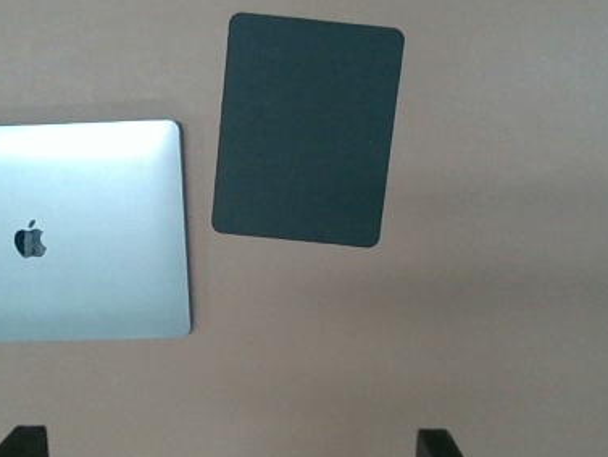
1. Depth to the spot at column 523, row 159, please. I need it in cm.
61.6 cm.
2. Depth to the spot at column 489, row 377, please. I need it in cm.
65.1 cm.
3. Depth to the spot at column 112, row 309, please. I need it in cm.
61.1 cm.
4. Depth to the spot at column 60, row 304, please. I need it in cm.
60.7 cm.
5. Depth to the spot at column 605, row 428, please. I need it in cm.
66.8 cm.
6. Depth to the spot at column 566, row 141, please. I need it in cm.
61.6 cm.
